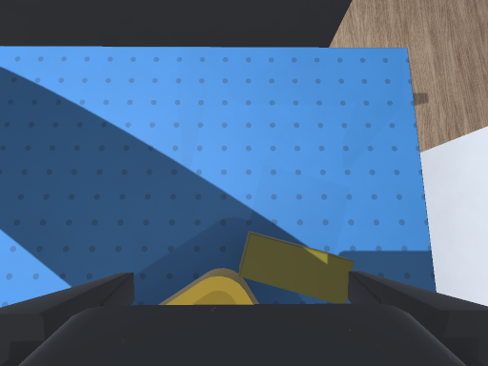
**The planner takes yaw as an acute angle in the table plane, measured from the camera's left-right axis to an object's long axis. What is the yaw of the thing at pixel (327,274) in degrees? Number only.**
15

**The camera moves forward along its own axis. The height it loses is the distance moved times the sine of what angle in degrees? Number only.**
81

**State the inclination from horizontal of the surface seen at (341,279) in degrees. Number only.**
0

